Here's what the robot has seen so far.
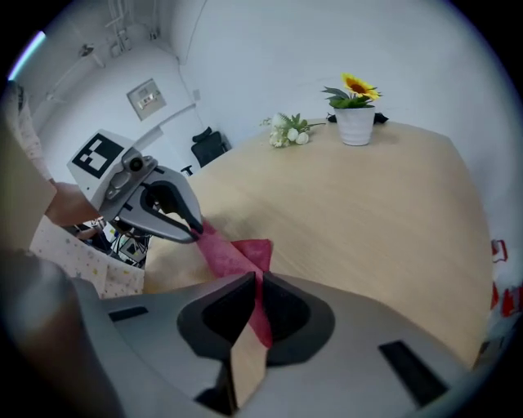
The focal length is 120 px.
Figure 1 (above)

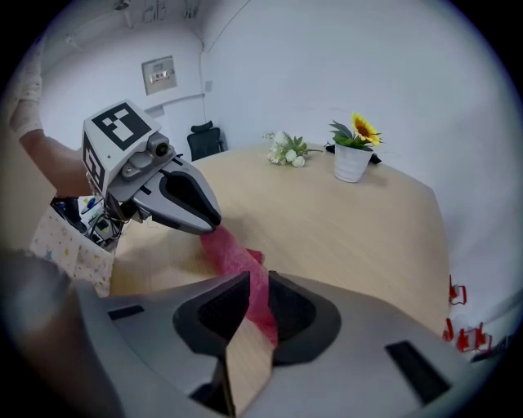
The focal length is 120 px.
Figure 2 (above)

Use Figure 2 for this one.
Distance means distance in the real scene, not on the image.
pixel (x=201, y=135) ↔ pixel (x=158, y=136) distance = 195.8 centimeters
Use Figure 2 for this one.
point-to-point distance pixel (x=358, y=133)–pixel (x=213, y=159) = 61.1 centimeters
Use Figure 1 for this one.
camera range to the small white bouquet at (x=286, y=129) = 36.3 centimeters
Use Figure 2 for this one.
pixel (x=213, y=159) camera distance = 59.3 centimeters
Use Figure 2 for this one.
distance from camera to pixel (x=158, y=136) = 11.0 centimeters
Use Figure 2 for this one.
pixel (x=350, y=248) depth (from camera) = 16.2 centimeters
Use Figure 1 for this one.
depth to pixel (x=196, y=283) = 15.7 centimeters
